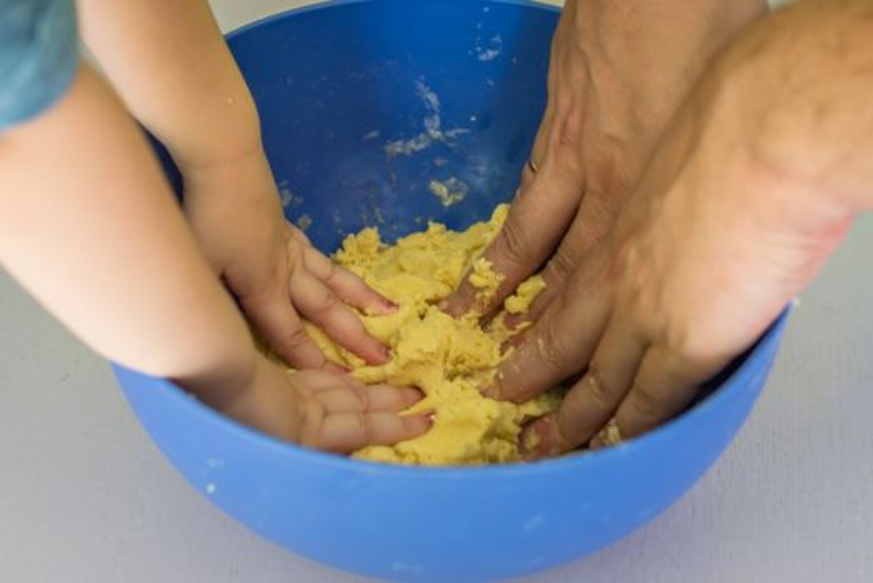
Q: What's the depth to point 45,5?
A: approximately 0.541 meters
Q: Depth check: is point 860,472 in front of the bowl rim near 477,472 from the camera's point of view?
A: nope
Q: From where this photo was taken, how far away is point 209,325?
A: approximately 0.637 meters
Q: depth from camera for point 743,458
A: approximately 0.779 meters
